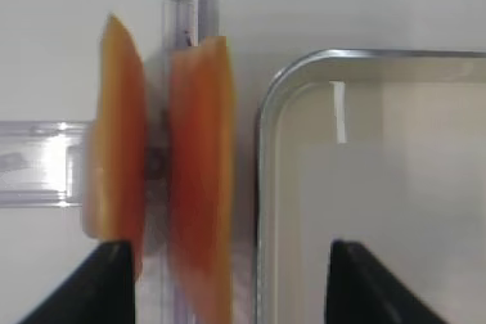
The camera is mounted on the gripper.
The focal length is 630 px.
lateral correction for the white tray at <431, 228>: right
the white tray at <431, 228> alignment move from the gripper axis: right: 85 mm, then down: 67 mm
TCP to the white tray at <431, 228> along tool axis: 125 mm
